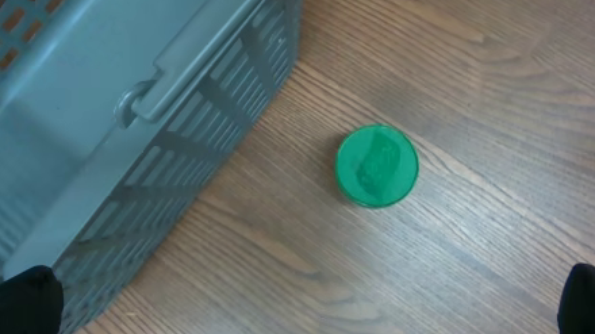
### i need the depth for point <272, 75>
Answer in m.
0.350

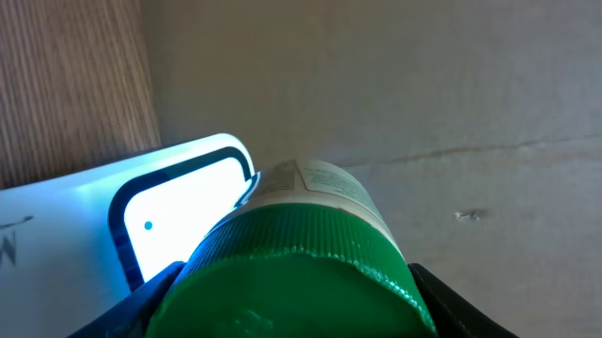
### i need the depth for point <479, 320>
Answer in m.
0.060

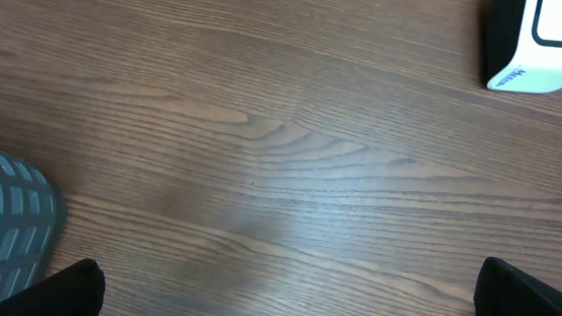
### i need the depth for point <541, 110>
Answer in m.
0.385

